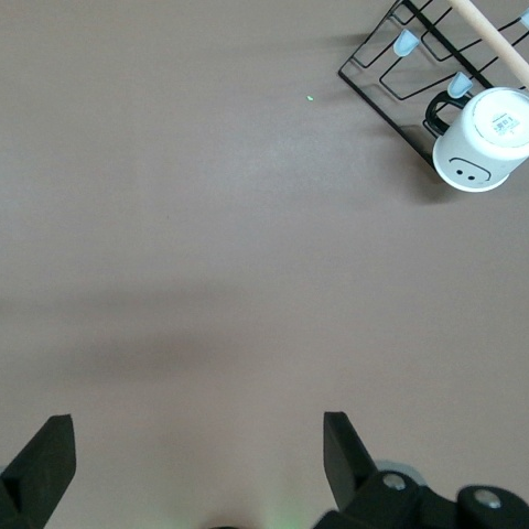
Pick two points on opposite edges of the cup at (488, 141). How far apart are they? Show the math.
Real size ≈ 11.6 cm
Edges: (484, 90), (492, 188)
Apparent size = √((492 - 484)² + (188 - 90)²) = 98 px
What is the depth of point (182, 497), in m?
0.683
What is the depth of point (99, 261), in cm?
64.0
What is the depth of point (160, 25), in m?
0.595
